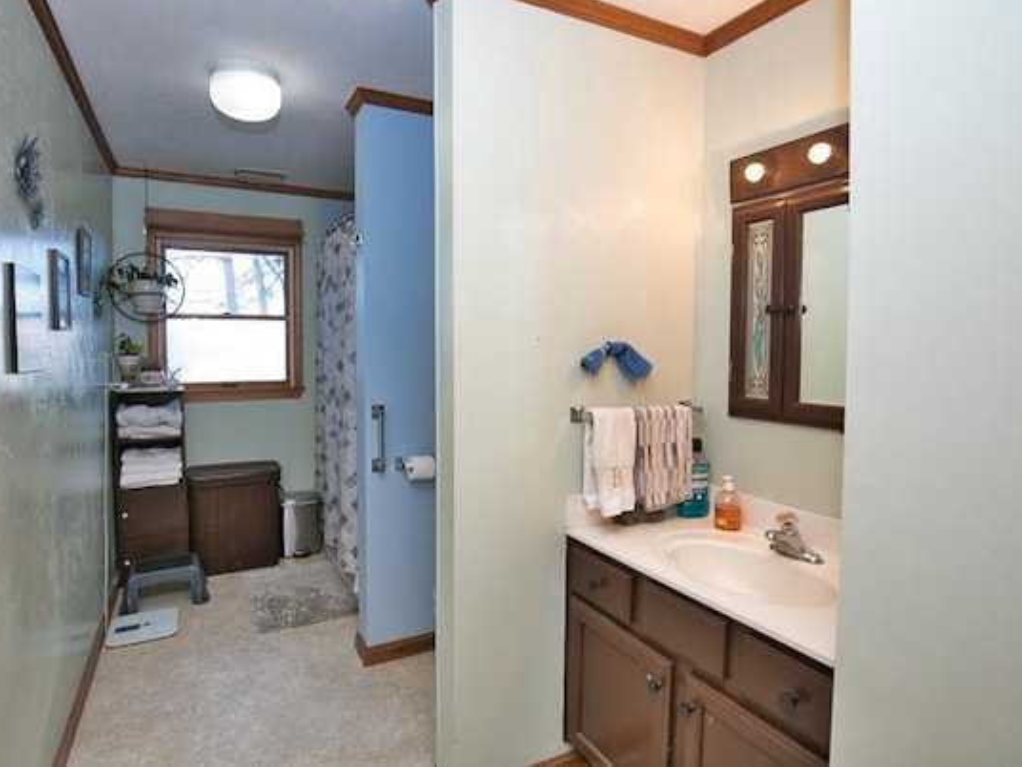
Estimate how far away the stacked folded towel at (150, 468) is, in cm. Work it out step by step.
Edges: (120, 469), (183, 466)
Real span ≈ 38.2 cm
Span in pixels = √((183 − 120)² + (469 − 466)²) = 63 px
Focal length ≈ 560 px
Distance = focal length × real span ÷ span in pixels = 560 × 38.2 ÷ 63 = 339.6 cm
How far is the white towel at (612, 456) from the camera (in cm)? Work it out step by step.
Edges: (610, 406), (608, 518)
Real span ≈ 35.6 cm
Span in pixels = √((610 − 608)² + (518 − 406)²) = 112 px
Distance = focal length × real span ÷ span in pixels = 560 × 35.6 ÷ 112 = 178.0 cm
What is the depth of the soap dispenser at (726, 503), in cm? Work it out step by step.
Edges: (728, 475), (728, 531)
Real span ≈ 18.7 cm
Span in pixels = 531 − 475 = 56 px
Distance = focal length × real span ÷ span in pixels = 560 × 18.7 ÷ 56 = 187.0 cm
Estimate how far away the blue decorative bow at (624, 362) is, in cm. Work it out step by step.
Edges: (580, 358), (652, 371)
Real span ≈ 24.6 cm
Span in pixels = √((652 − 580)² + (371 − 358)²) = 73 px
Distance = focal length × real span ÷ span in pixels = 560 × 24.6 ÷ 73 = 188.7 cm
